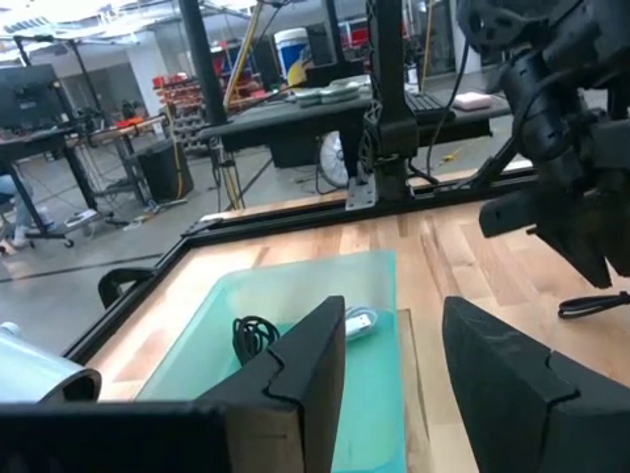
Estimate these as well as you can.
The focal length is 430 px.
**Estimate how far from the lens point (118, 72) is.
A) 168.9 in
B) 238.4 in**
A

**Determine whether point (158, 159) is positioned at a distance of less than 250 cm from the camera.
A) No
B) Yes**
A

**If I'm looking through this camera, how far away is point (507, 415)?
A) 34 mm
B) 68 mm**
B

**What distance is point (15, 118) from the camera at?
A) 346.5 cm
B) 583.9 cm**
A

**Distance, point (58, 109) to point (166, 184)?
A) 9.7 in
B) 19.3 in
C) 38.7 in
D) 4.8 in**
C

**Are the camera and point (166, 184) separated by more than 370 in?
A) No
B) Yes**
A

